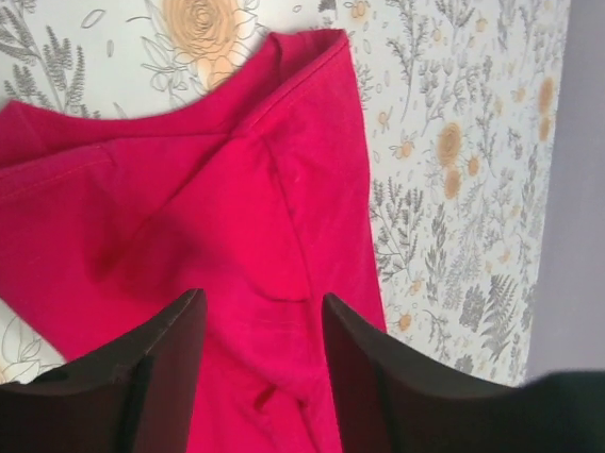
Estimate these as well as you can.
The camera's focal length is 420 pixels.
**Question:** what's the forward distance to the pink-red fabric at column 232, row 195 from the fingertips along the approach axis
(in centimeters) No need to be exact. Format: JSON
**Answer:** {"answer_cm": 10}

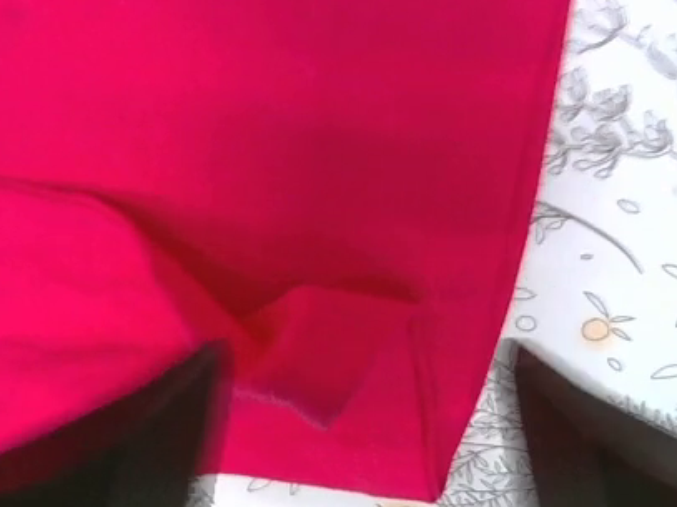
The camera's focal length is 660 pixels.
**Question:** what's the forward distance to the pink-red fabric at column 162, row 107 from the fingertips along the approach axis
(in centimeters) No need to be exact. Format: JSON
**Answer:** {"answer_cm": 8}

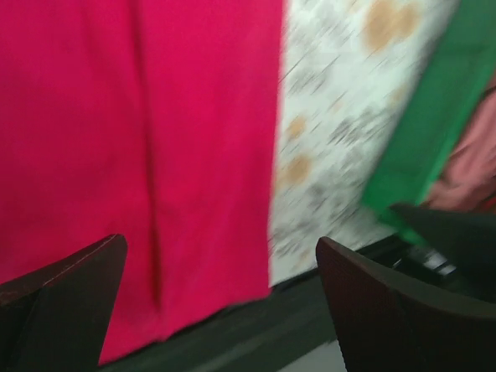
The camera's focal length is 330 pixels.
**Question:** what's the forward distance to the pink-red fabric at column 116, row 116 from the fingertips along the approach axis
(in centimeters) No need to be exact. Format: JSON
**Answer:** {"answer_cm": 7}

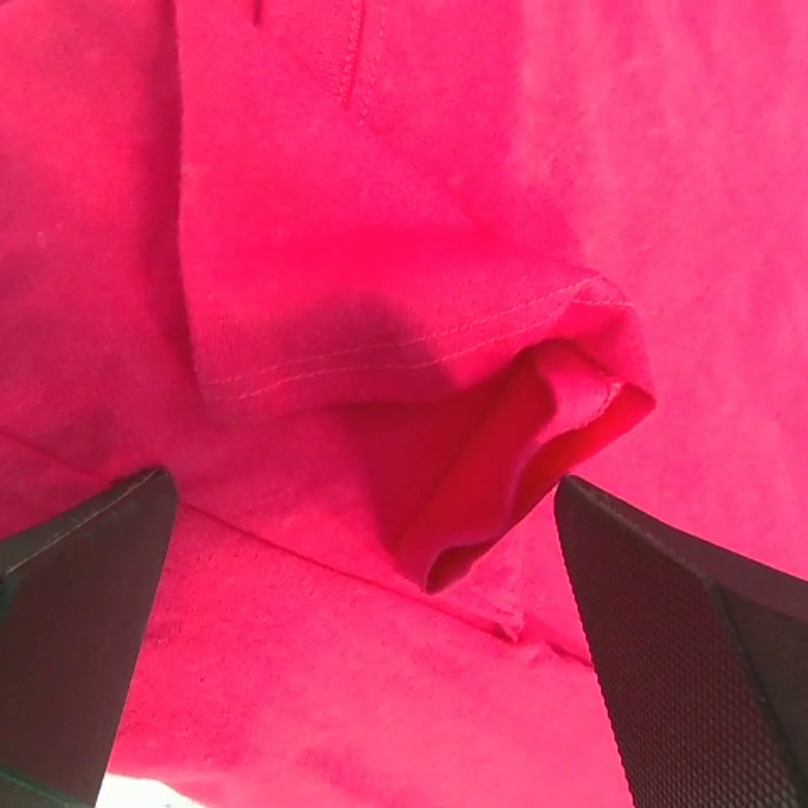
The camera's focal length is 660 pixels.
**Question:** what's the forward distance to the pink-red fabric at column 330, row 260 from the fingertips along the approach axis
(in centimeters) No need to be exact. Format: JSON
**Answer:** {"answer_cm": 4}

